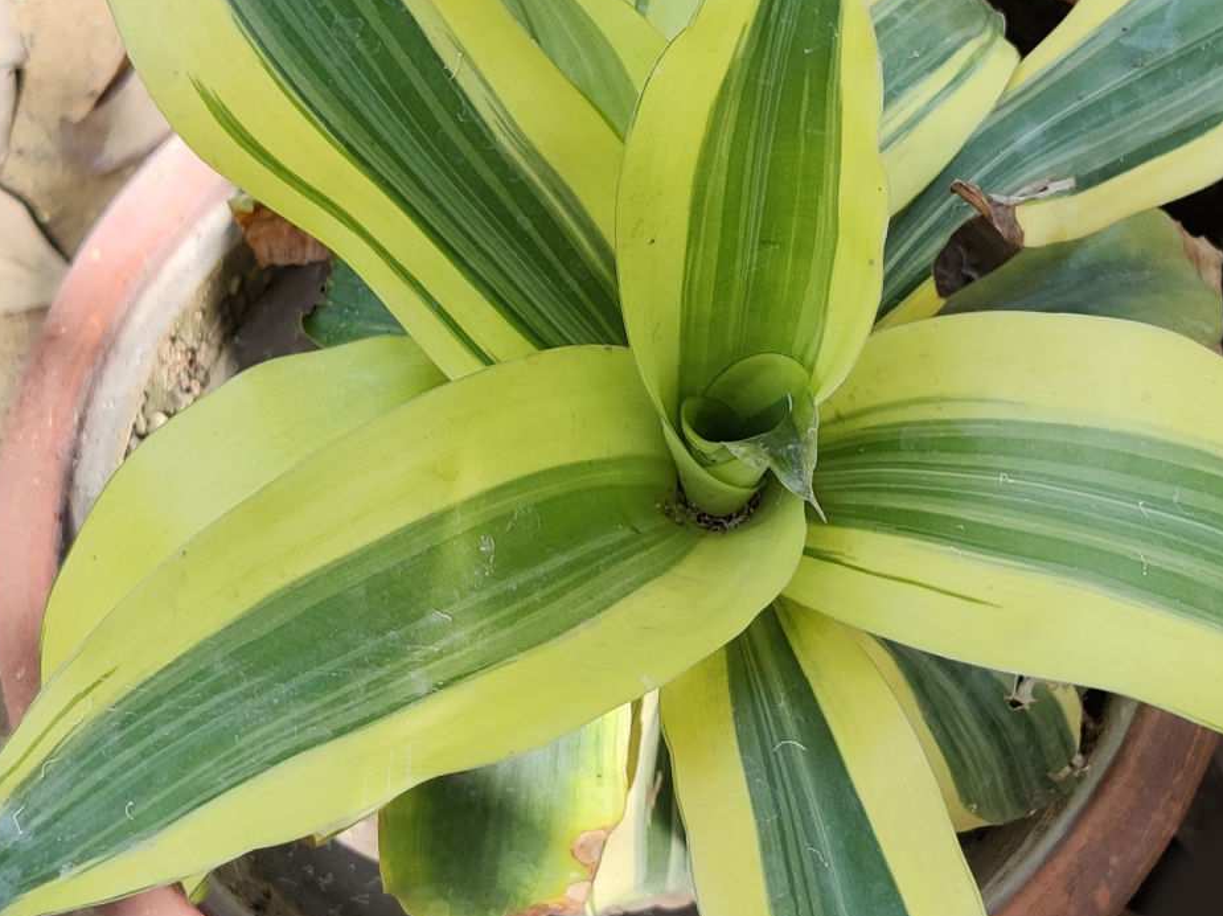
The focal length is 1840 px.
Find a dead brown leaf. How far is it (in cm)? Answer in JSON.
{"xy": [276, 238], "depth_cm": 44.7}
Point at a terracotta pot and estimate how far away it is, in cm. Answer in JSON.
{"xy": [332, 912], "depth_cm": 46.2}
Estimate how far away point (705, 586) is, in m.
0.315
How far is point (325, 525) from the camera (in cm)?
29.2
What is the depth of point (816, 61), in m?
0.298
